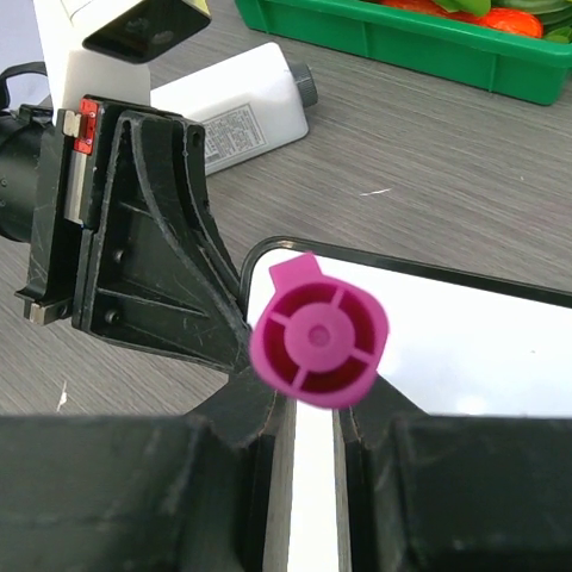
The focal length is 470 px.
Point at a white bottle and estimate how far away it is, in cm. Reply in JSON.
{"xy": [240, 101], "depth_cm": 37.1}
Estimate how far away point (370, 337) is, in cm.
6.6
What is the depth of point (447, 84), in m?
0.415
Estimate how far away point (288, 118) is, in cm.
39.6
